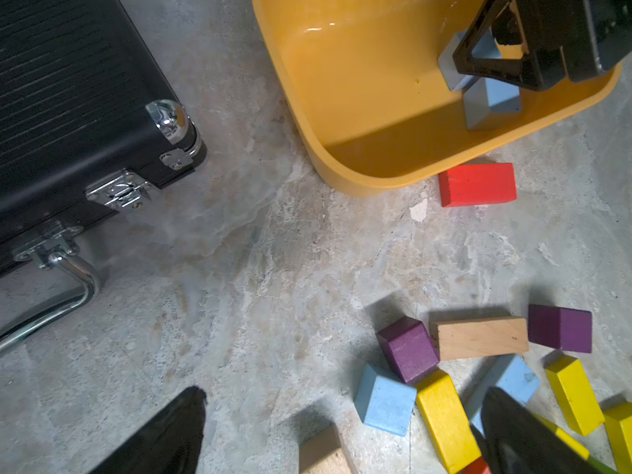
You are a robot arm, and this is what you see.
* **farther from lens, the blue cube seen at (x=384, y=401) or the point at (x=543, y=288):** point at (x=543, y=288)
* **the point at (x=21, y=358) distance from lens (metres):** 0.20
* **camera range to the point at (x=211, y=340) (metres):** 0.21
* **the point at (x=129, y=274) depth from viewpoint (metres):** 0.21
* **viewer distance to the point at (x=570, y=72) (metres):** 0.13
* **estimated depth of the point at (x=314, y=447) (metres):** 0.19
